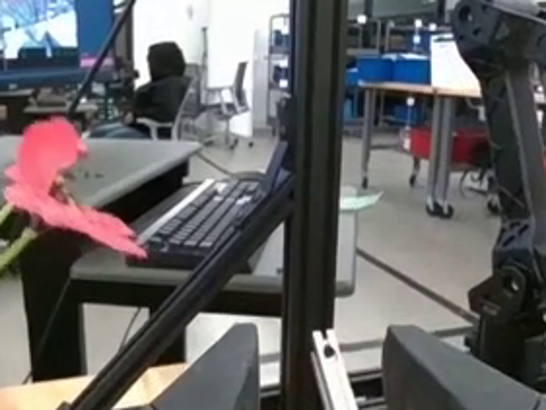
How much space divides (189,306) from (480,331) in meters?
0.332

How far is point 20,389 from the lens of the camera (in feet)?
1.934

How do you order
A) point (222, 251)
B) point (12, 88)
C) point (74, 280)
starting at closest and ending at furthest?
point (222, 251) < point (74, 280) < point (12, 88)

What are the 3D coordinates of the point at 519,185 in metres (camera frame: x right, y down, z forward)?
(0.234, -0.018, 0.604)

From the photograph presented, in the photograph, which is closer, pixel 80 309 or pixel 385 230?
pixel 80 309

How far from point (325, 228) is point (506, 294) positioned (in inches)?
8.76

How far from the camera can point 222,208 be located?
945 millimetres

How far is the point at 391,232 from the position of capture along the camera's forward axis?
428.4cm

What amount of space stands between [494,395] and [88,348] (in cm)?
80.5

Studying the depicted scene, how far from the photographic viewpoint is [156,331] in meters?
0.469

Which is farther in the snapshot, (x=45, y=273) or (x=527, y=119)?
(x=45, y=273)

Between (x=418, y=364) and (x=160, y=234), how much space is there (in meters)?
0.724

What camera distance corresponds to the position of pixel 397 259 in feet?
12.219

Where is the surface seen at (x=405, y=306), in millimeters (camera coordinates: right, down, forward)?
(647, 498, 3088)

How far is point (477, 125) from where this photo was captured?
463.1cm

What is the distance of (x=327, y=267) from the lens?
503 millimetres

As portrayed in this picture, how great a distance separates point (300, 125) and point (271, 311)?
325 millimetres

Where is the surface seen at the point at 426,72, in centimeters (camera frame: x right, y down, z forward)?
(115.9, -99.4, 483.3)

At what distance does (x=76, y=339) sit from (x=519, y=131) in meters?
0.580

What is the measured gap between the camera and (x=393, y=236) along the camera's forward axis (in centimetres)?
423.1

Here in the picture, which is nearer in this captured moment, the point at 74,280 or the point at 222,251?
the point at 222,251

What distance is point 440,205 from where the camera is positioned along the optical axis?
15.103 feet

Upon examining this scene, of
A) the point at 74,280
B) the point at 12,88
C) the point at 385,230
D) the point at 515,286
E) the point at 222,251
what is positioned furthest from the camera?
the point at 385,230
